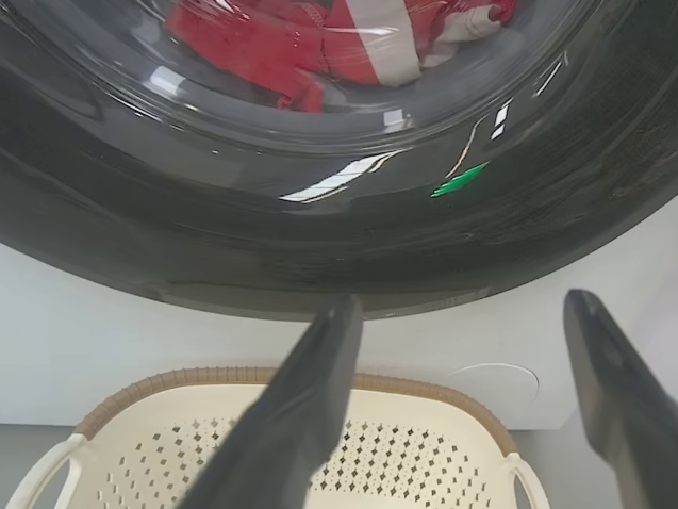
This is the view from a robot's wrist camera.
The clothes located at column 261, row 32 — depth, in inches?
About 13.8 inches.
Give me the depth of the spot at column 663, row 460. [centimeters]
About 6.0 centimeters.
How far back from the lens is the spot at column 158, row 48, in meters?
About 0.337 meters.
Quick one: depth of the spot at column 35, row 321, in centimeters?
About 41.4 centimeters.
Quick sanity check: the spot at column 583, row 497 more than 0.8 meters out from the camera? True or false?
False.
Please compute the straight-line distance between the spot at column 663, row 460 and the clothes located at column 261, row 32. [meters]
About 0.348 meters.
